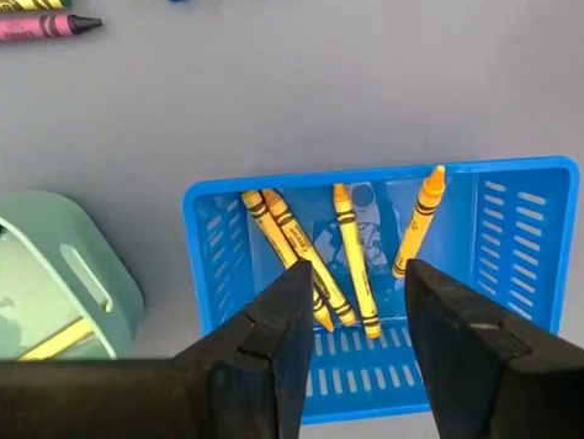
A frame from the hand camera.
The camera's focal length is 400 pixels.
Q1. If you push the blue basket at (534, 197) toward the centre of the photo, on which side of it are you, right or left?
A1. Right

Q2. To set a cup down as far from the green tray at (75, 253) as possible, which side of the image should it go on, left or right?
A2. Right

